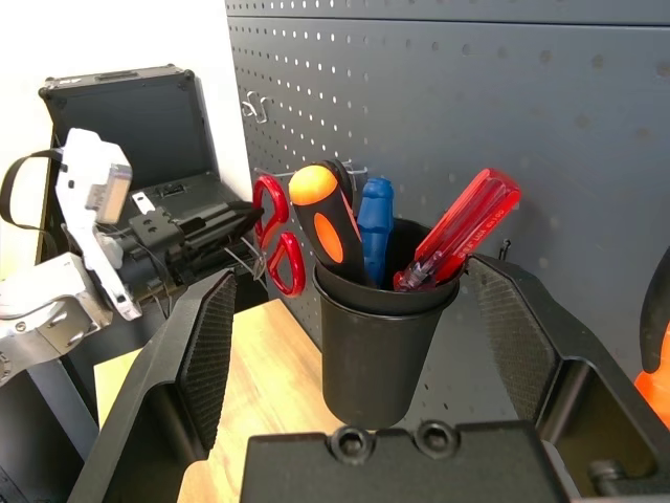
Operator: How far apart are the surface at 498,411 and the surface at 378,216 in real space, point to point? Answer in mm. Answer in a sentence.
Robot: Taking depth into account, the surface at 498,411 and the surface at 378,216 are 183 millimetres apart.
Operator: How far into the scene is the surface at 64,316, counting from the camera? Answer in mm. Answer in a sentence.
Robot: The depth of the surface at 64,316 is 278 millimetres.
Operator: Work out whether the surface at 171,279 or the surface at 328,423 is the more distant one. Answer in a sentence.
Robot: Of the surface at 171,279 and the surface at 328,423, the one farther from the camera is the surface at 328,423.
Operator: For my depth test, please say which of the surface at 378,216 and the surface at 498,411 is the farther object. Answer in a sentence.
Robot: Seen from the camera, of the surface at 378,216 and the surface at 498,411 the further one is the surface at 498,411.
Operator: What's the camera's distance to the surface at 126,268? Answer in mm. Answer in a sentence.
Robot: The camera sees the surface at 126,268 at a depth of 289 millimetres.
